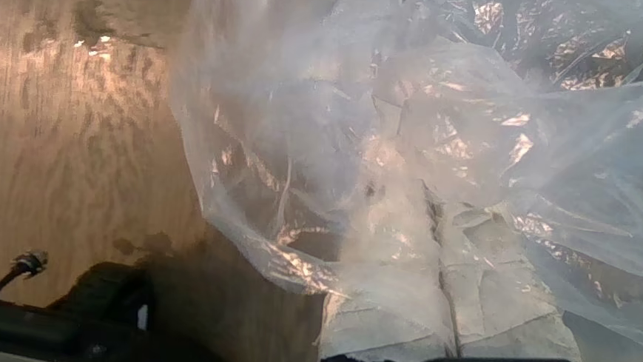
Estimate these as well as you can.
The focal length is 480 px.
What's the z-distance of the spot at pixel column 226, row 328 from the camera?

The depth is 75 cm.

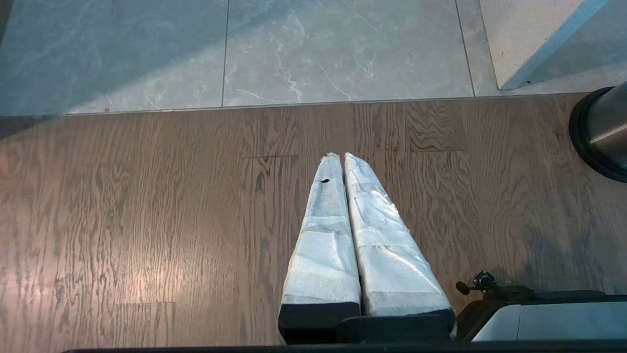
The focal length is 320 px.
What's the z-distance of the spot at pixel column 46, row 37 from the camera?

The depth is 86 cm.

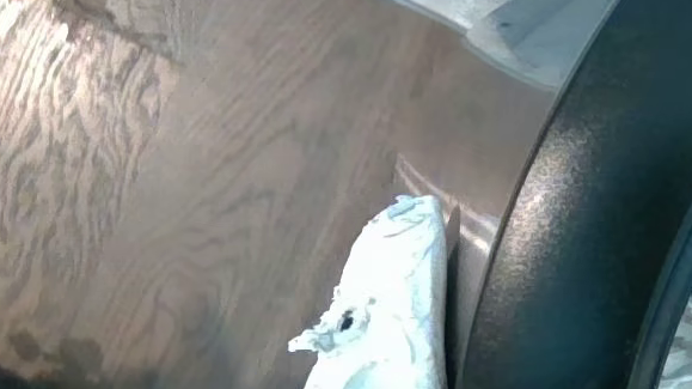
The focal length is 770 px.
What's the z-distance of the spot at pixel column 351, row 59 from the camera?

The depth is 71 cm.

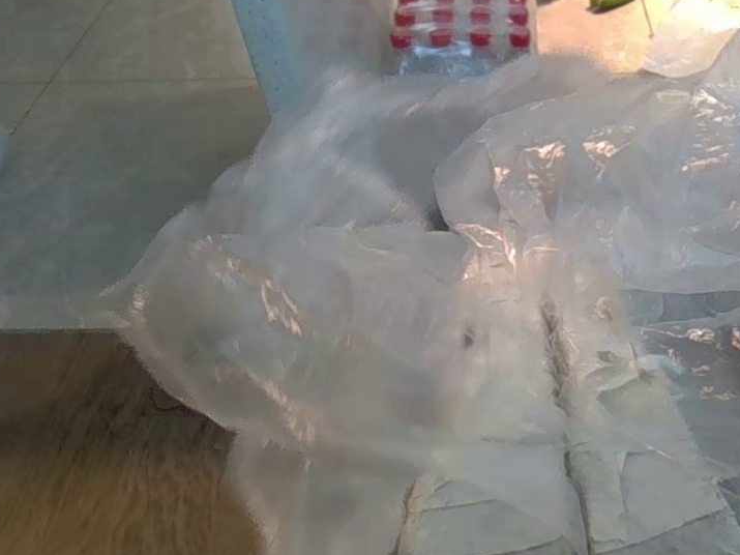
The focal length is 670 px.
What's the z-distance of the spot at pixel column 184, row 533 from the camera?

The depth is 81 cm.

